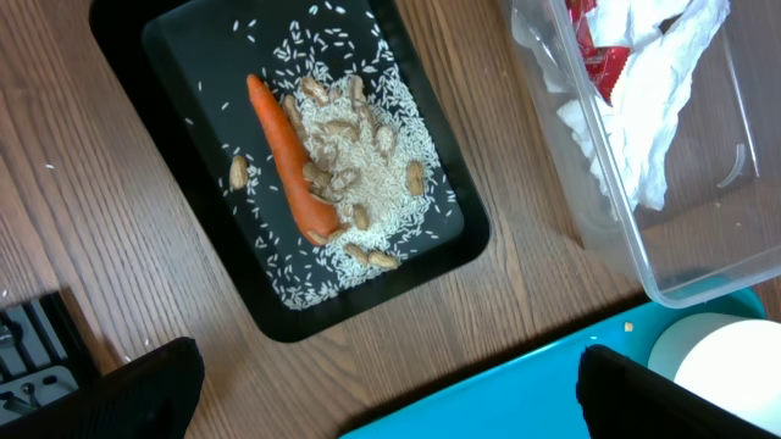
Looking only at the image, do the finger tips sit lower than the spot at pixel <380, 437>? no
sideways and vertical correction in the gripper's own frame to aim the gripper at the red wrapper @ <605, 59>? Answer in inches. right: 5.6 inches; up: 2.1 inches
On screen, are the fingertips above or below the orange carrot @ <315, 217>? below
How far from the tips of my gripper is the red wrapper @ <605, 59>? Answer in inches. roughly 10.3 inches
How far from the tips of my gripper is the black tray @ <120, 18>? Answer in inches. roughly 13.0 inches
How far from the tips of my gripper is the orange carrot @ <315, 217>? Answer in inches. roughly 8.7 inches
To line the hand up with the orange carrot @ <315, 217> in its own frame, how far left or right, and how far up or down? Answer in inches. left: 2.3 inches; down: 2.3 inches
